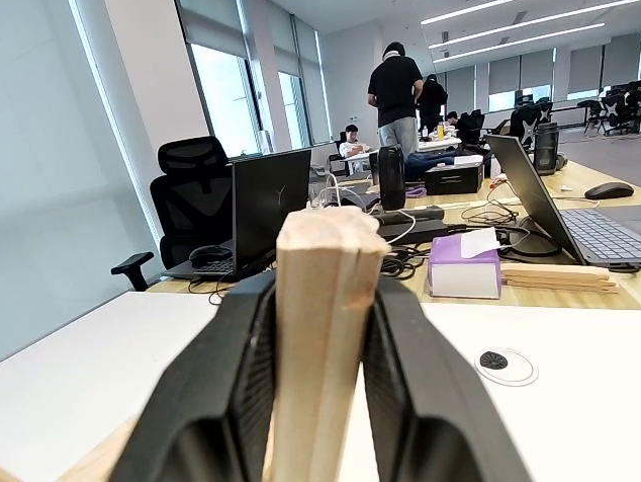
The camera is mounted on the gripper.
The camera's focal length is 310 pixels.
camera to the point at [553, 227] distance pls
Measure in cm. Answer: 51
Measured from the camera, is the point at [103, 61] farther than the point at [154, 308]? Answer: Yep
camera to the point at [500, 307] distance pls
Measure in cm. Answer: 37
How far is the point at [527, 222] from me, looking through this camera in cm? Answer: 63
